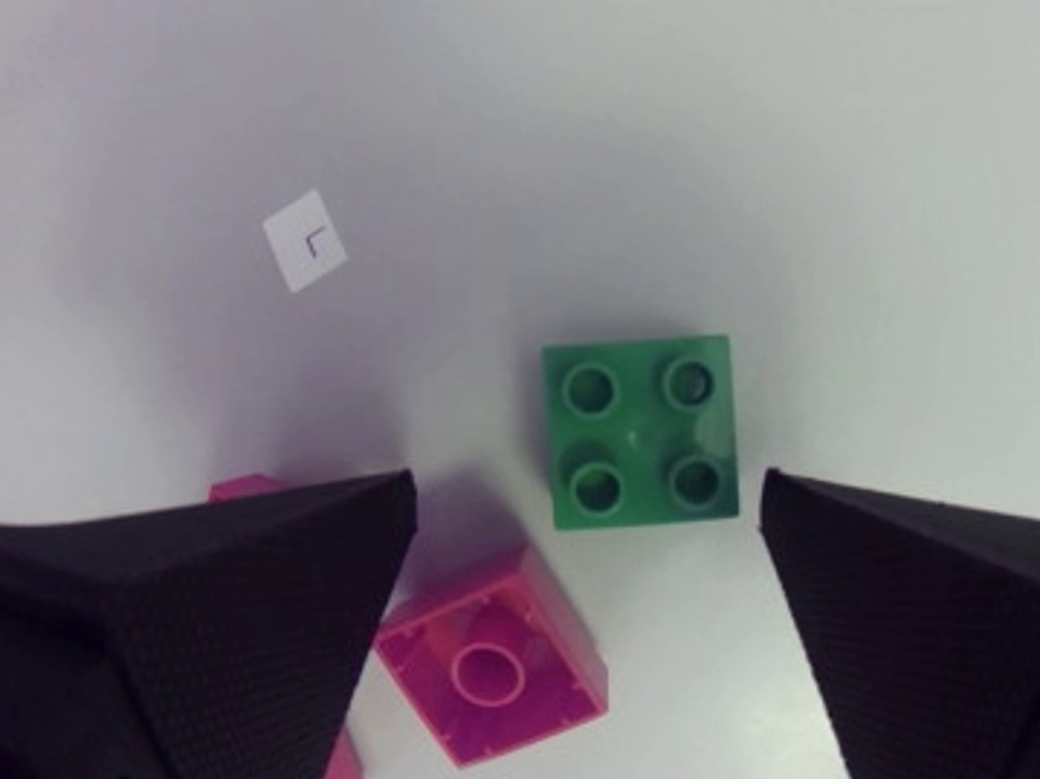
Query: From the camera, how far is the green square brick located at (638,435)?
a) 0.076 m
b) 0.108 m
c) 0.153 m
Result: b
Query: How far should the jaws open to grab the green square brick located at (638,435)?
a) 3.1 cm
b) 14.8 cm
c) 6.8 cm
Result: a
